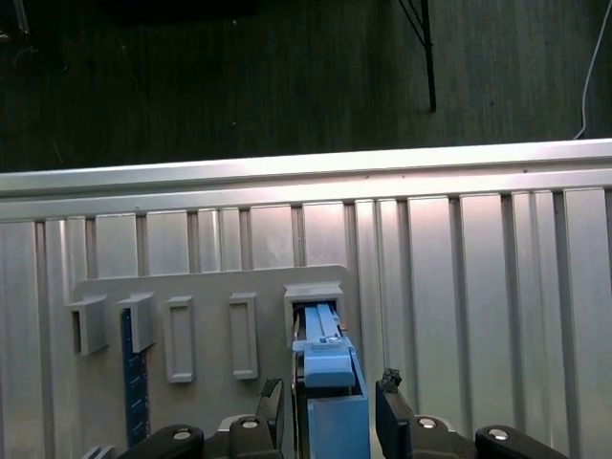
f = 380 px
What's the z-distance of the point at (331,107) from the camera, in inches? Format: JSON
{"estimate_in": 43.4}
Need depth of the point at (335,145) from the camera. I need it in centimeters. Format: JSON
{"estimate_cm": 109.7}
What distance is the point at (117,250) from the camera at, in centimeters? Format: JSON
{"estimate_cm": 28.4}
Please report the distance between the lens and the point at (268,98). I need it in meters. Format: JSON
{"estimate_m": 1.103}
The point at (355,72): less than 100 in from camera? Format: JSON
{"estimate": true}
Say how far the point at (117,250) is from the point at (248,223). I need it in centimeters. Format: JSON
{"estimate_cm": 10.1}
